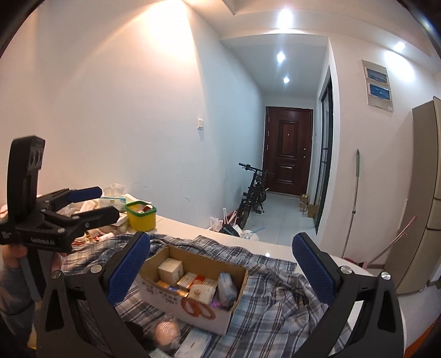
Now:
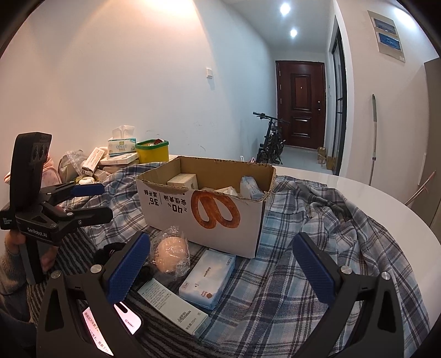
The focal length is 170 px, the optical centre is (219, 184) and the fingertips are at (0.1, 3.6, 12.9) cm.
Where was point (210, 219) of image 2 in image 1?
[194, 312]
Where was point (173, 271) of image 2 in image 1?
[169, 344]
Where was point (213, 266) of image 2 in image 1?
[196, 342]
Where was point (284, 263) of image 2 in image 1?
[246, 341]
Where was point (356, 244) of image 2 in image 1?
[306, 326]
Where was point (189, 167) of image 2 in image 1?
[176, 254]
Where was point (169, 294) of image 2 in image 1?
[167, 357]
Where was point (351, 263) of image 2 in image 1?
[299, 340]
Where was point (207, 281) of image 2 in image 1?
[192, 351]
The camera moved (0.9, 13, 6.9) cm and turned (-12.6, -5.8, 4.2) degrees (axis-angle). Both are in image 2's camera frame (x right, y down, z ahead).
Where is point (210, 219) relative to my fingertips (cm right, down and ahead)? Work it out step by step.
In image 1: (194, 312)
Lens distortion: too large to triangulate
Estimated depth: about 21.8 cm
Right of the camera = (x - centre x) * depth / focal length = (210 - 219) * 21.8 / 170 = -1.2 cm
Down from the camera = (y - centre y) * depth / focal length = (219 - 184) * 21.8 / 170 = 4.5 cm
Offset = (right, down, depth) - fingertips = (-1.2, 4.5, 21.8) - (0.1, 3.6, 12.9) = (-1.3, 0.9, 8.9) cm
Between the fingers? no
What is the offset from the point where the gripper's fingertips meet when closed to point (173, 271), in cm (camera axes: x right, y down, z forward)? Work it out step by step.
In image 1: (169, 344)
Lens distortion: too large to triangulate
Estimated depth: about 16.9 cm
Right of the camera: about -5.3 cm
Down from the camera: about 9.9 cm
Offset = (right, down, depth) - fingertips = (-5.3, 9.9, 16.9) - (0.1, 3.6, 12.9) = (-5.4, 6.3, 4.0) cm
Between the fingers? no
